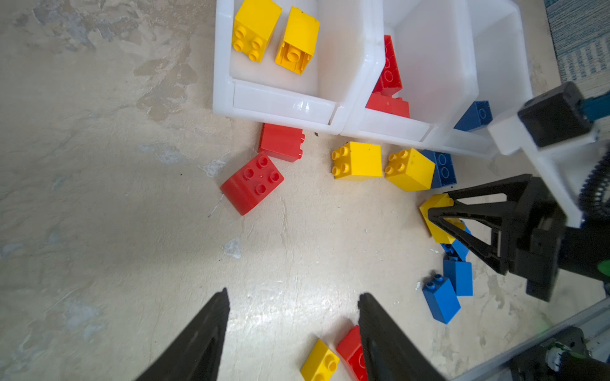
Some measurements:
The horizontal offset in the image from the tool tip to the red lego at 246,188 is 1.7 inches to the left.
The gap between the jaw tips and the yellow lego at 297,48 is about 8.0 inches.
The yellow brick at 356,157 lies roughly 5.9 inches from the fingertips.
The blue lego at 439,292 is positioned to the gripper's right.
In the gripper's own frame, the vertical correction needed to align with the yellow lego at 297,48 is 4.2 inches up.
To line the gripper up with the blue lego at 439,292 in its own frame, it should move 6.5 inches to the right and 5.0 inches down.
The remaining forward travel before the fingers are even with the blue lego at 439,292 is 4.1 inches.
